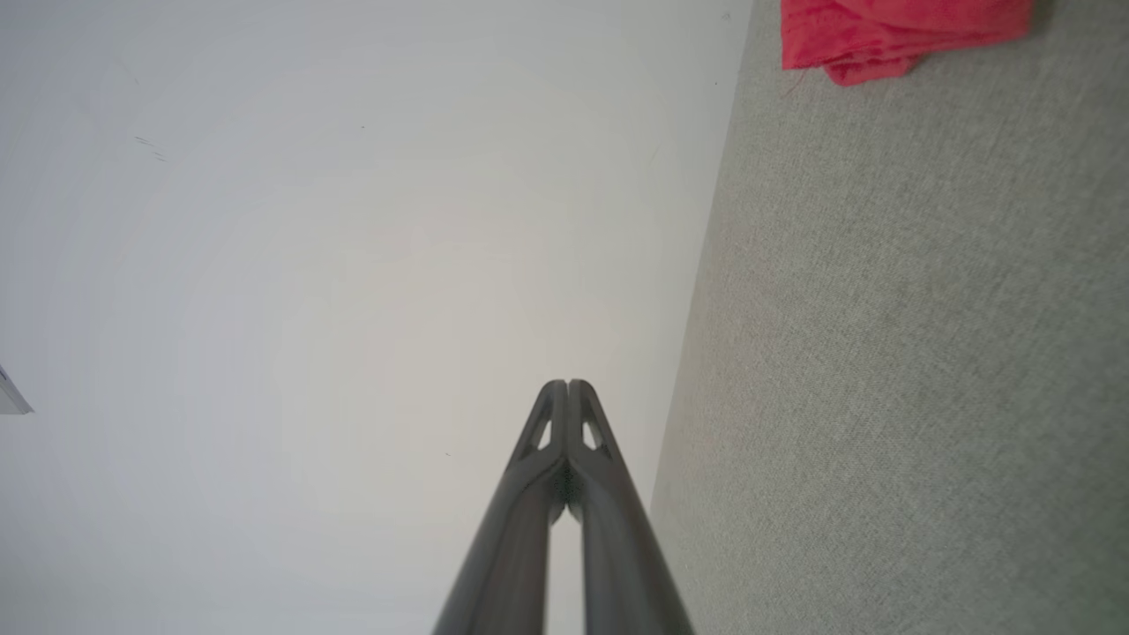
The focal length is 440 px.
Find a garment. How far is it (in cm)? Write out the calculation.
Location: (864, 38)
Opposite edges: (782, 42), (997, 42)
Size in pixels = 997 - 782 = 215 px
Actual size ≈ 7.0 cm
Depth = focal length × actual size / size in pixels = 440 × 7.0 / 215 = 14.3 cm
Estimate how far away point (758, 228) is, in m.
0.263
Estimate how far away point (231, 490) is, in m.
0.658
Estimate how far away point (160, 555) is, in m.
0.689
